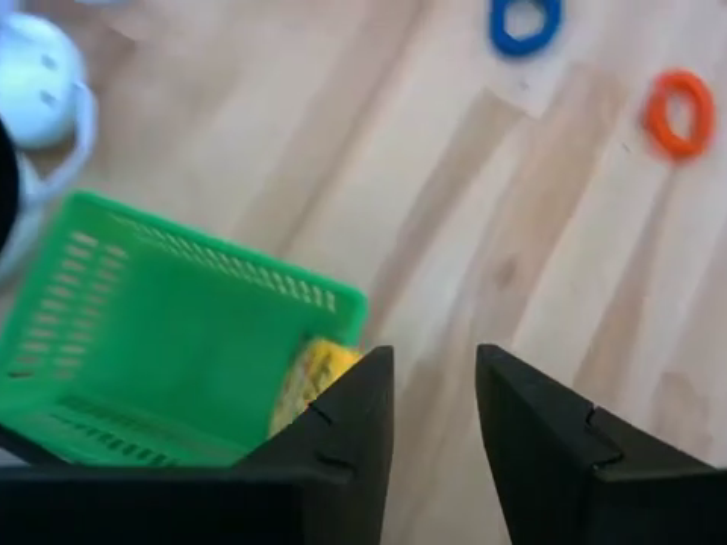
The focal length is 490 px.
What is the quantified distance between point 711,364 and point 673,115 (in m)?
0.158

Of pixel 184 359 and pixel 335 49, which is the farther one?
pixel 335 49

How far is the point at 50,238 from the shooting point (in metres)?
0.231

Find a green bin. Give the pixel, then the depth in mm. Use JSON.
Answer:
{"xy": [153, 356], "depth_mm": 280}

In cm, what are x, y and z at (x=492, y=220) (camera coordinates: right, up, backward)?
(7.9, 3.2, -29.3)

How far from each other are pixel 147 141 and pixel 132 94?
0.102 feet

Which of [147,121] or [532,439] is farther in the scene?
[147,121]

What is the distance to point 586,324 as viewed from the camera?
28.5cm

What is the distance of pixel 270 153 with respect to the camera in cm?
29.7

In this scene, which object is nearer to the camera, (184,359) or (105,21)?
(184,359)

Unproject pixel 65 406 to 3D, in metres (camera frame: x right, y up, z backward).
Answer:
(-0.152, -0.069, -0.258)

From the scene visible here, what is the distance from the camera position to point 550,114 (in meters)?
0.302

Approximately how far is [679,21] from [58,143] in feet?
1.308

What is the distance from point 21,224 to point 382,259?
0.647 feet

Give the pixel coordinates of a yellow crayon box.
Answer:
(309, 377)

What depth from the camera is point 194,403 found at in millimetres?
276

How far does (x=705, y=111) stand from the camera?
29.8 cm

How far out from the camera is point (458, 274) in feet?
0.947

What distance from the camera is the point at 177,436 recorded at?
26.6 cm
